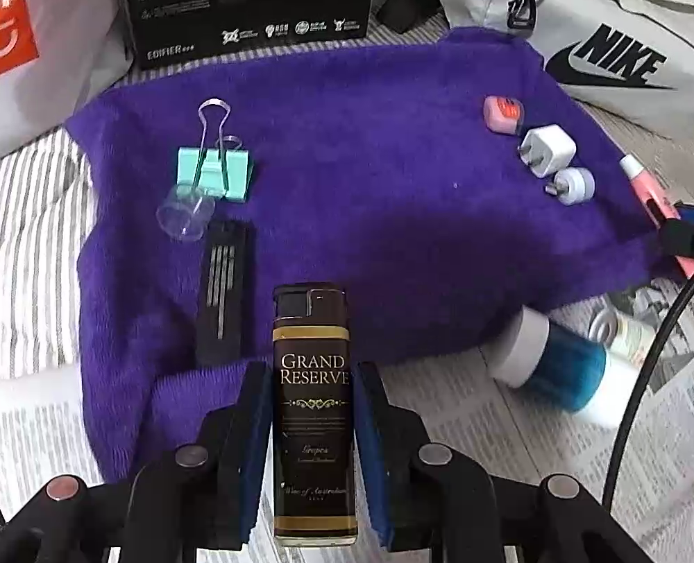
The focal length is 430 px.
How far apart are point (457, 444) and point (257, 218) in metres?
0.153

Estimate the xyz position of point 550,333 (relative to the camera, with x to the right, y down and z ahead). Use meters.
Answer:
(0.091, 0.023, 0.173)

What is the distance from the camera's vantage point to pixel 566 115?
11.09 inches

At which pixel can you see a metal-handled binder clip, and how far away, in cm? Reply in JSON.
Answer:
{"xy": [214, 159], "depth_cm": 22.0}

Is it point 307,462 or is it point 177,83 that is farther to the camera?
point 177,83

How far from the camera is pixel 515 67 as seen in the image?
303 mm

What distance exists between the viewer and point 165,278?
192mm

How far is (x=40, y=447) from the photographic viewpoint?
148 mm

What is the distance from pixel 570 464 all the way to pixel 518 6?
12.62 inches

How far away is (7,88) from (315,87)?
0.213m

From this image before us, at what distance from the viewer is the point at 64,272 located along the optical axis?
0.653ft

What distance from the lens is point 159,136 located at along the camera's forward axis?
9.29 inches

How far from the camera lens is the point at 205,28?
28.7cm

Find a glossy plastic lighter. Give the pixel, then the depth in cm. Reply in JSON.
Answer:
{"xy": [314, 409], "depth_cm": 11.4}

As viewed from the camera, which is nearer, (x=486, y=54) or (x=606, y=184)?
(x=606, y=184)

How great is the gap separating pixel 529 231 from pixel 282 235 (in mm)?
148

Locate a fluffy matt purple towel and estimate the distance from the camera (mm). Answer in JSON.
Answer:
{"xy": [387, 201], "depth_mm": 240}

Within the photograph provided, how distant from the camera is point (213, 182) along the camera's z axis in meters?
0.224

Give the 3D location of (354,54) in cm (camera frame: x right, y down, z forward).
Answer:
(0.8, -16.0, 27.1)

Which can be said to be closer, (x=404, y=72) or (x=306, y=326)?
(x=306, y=326)
